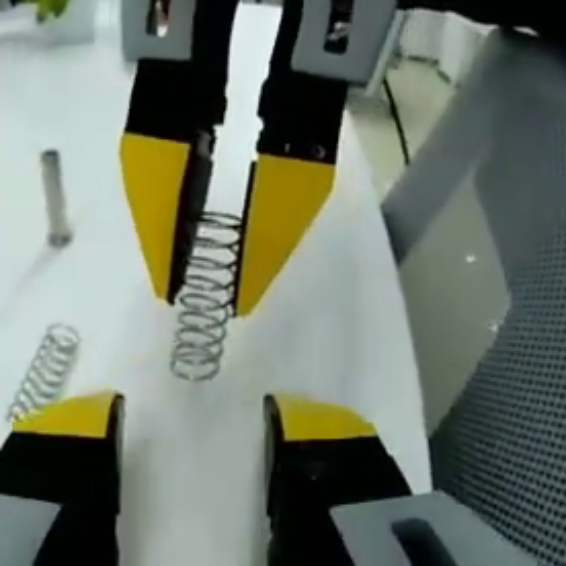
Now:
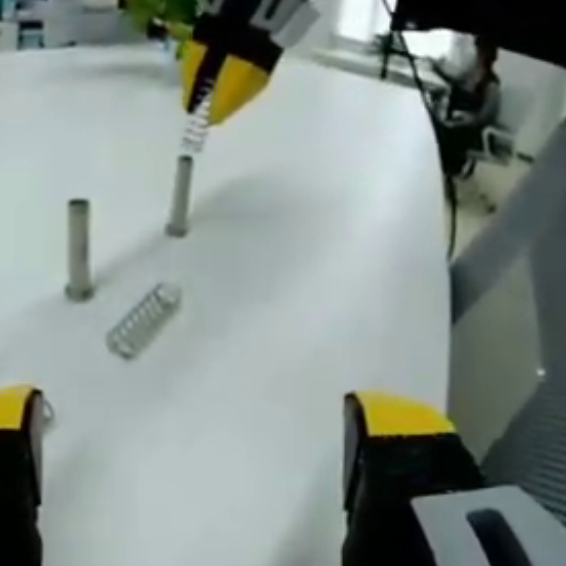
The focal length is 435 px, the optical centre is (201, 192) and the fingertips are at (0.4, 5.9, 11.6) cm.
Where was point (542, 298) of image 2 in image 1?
[499, 232]
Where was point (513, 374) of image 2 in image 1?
[468, 324]
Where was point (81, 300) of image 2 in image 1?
out of view
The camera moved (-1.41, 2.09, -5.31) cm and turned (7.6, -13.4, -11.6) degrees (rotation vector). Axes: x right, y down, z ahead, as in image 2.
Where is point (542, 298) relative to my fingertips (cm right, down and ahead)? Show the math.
Match in image 1: (499, 232)
Lens distortion: too large to triangulate
Estimated depth ≈ 20.4 cm
Right of the camera ≈ 21.3 cm
Down from the camera ≈ 6.6 cm
From the fingertips = (right, down, depth) - fingertips = (21.3, 6.6, 20.4) - (0.4, 5.9, 11.6) = (20.9, 0.7, 8.8) cm
Between the fingers? no
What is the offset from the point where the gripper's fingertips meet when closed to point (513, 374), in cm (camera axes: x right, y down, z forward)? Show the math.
Match in image 1: (468, 324)
Lens distortion: large, but it mostly cancels out here
With the camera's turn undone = (468, 324) rotated by (-7.6, 13.4, 11.6) degrees = (610, 504)
Parallax in y = 504 - 374 = 130 px
Pixels from centre = 504 - 192 = 312 px
Depth = (focal length * move down - pixels from centre * move ahead) / parallax = (435 * 2.09 - 312 * (-5.31)) / 130 = (909.15 - (-1656.72)) / 130 = 2565.87 / 130 = 19.7 cm
Right of the camera ≈ 19.0 cm
Down from the camera ≈ 11.0 cm
From the fingertips = (right, down, depth) - fingertips = (19.0, 11.0, 19.7) - (0.4, 5.9, 11.6) = (18.6, 5.1, 8.1) cm
Between the fingers? no
